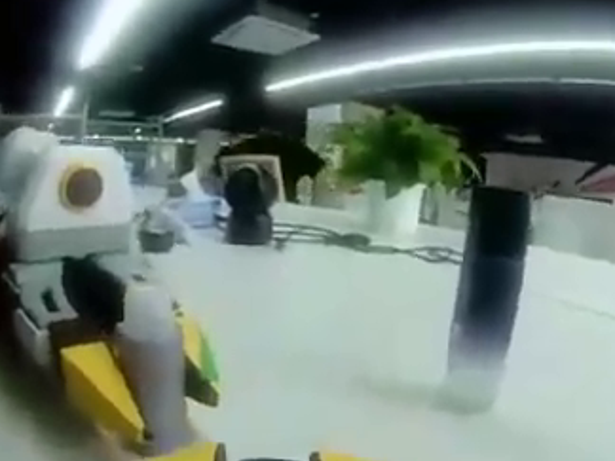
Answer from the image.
As far as I can tell, the spot at pixel (x=570, y=16) is two hundred sixty-one centimetres from the camera.
Depth-wise, of the spot at pixel (x=608, y=251) and the spot at pixel (x=149, y=293), the nearer is the spot at pixel (x=149, y=293).
The real-world distance between the spot at pixel (x=464, y=357) and the spot at pixel (x=149, y=293) is approximately seventeen centimetres.
Between the spot at pixel (x=545, y=336) and the spot at pixel (x=464, y=357), the nearer to the camera turns out to be the spot at pixel (x=464, y=357).
A straight line from the spot at pixel (x=109, y=260) to the spot at pixel (x=570, y=16) would be three hundred ninety-four centimetres long.
Comparing the spot at pixel (x=78, y=393) and the spot at pixel (x=109, y=260), the more distant object is the spot at pixel (x=109, y=260).
